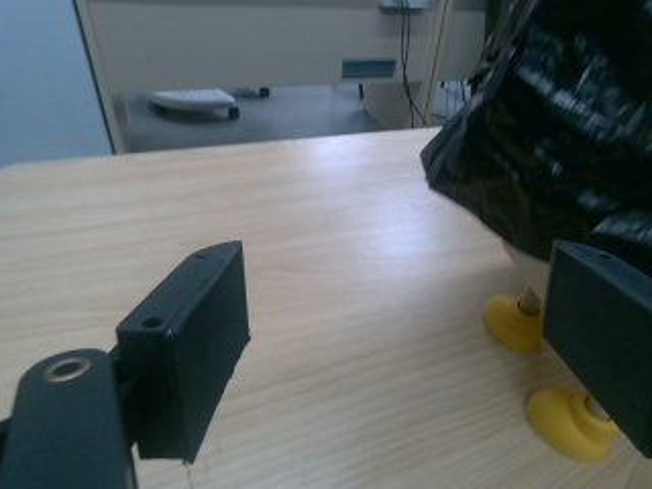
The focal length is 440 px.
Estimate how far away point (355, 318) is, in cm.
31.9
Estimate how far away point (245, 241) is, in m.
0.381
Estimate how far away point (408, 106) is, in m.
1.806
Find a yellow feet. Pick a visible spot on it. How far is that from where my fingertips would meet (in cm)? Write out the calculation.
Where the fingertips would meet: at (389, 273), depth ≈ 11.4 cm
Yellow feet: at (579, 432), depth ≈ 24.3 cm
Forward = object depth - fingertip depth = 24.3 - 11.4 = 12.9 cm
Right of the fingertips ≈ 11.6 cm
Down from the fingertips ≈ 9.7 cm
Total distance = sqrt(forward^2 + right^2 + down^2) = sqrt(12.9^2 + 11.6^2 + 9.7^2) = 19.9 cm
